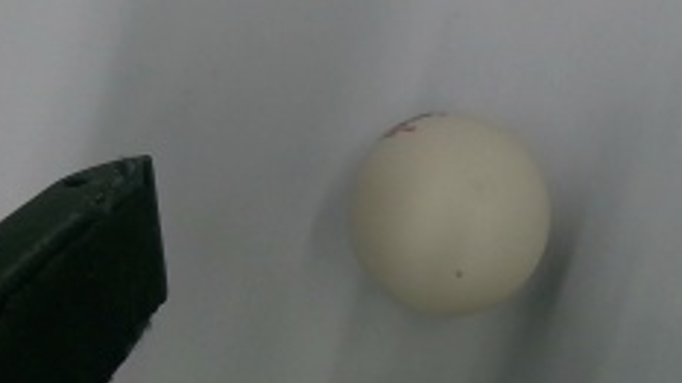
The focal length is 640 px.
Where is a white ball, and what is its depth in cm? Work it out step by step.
Pixel: (452, 197)
Edge pixels: (352, 213), (548, 213)
Size in pixels = 548 - 352 = 196 px
Actual size ≈ 3.7 cm
Distance from the camera = focal length · actual size / size in pixels = 640 · 3.7 / 196 = 12.1 cm
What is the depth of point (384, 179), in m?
0.115
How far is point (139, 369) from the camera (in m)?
0.163
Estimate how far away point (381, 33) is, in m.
0.154
